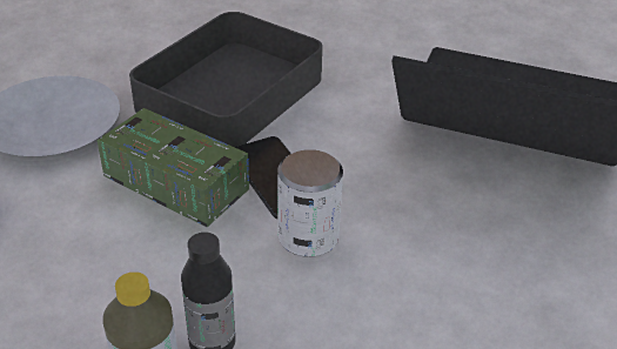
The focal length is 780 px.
Input: Please tell me the depth of the can near (309, 202) as seen from the camera. A rough figure will do. Reply in plain English.
Output: It's roughly 86 cm from the lens.
Input: Please tell me the depth of the bottle near (141, 341) as seen from the camera. A rough figure will do. Reply in plain English.
Output: It's roughly 70 cm from the lens.
Input: Please tell me the depth of the laptop near (520, 105) as seen from the camera. A rough figure will do. Reply in plain English.
Output: It's roughly 97 cm from the lens.
Input: Please tell me the depth of the spot at pixel (502, 209) as seen from the camera. A rough figure will do. Reply in plain English.
Output: It's roughly 100 cm from the lens.
Input: Please tell me the depth of the bin near (229, 76) as seen from the camera. A rough figure will do. Reply in plain English.
Output: It's roughly 122 cm from the lens.
